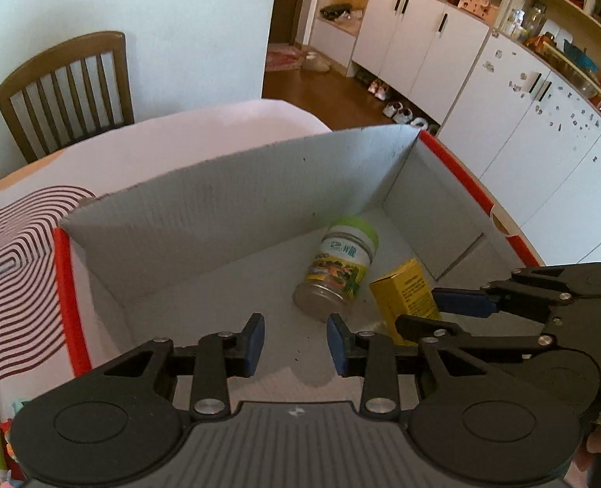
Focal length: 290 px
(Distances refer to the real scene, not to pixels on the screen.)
How far is pixel 260,287 away from pixel 195,145?
Answer: 19.5 cm
Tell me: pixel 529,154 or pixel 260,287, which is nearer the camera?
Answer: Pixel 260,287
Check whether pixel 390,232 lies at a greater depth than pixel 156,63.
Answer: No
Looking at this photo, is pixel 359,39 or pixel 195,145 farther from where the picture was taken?
Answer: Pixel 359,39
Determine whether pixel 124,134 is positioned at a distance of less than 60 cm from the camera.
Answer: Yes
